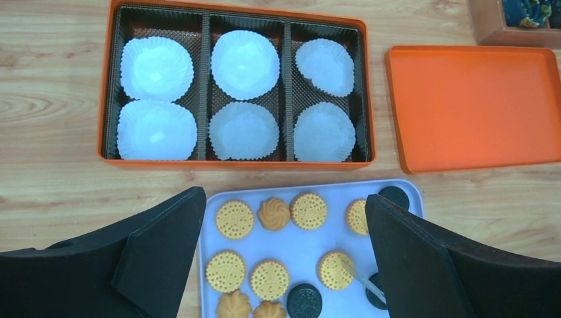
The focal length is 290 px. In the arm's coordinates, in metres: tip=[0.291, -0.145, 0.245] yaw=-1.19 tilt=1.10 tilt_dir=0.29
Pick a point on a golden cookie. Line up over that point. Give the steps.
Golden cookie: at (234, 214)
Going straight down, the gripper lands at: (253, 213)
Gap right in the image ≈ -0.024 m
Gap up in the image ≈ -0.003 m
Image right, in the arm's axes = (cos(yaw), sin(yaw)) = (cos(-1.19), sin(-1.19)) = (0.372, -0.928)
Image up, in the arm's axes = (-sin(yaw), cos(yaw)) = (0.928, 0.372)
Move = gap right × image right + gap up × image up = -0.024 × (0.372, -0.928) + (-0.003) × (0.928, 0.372) = (-0.012, 0.021) m
Target = tip + move = (0.291, -0.145) + (-0.012, 0.021) = (0.279, -0.124) m
Length of the move = √((-0.012)² + 0.021²) = 0.024 m
Lined up already (within 0.02 m)? 0.024 ≥ 0.02, so no
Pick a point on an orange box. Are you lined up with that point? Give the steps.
Orange box: at (192, 22)
Going straight down, the gripper lands at: (253, 213)
Gap right in the image ≈ -0.093 m
Gap up in the image ≈ 0.238 m
Image right, in the arm's axes = (cos(yaw), sin(yaw)) = (cos(-1.19), sin(-1.19)) = (0.372, -0.928)
Image up, in the arm's axes = (-sin(yaw), cos(yaw)) = (0.928, 0.372)
Move = gap right × image right + gap up × image up = -0.093 × (0.372, -0.928) + 0.238 × (0.928, 0.372) = (0.186, 0.175) m
Target = tip + move = (0.291, -0.145) + (0.186, 0.175) = (0.477, 0.030) m
Length of the move = √(0.186² + 0.175²) = 0.255 m
Lined up (within 0.02 m)? 0.255 ≥ 0.02, so no
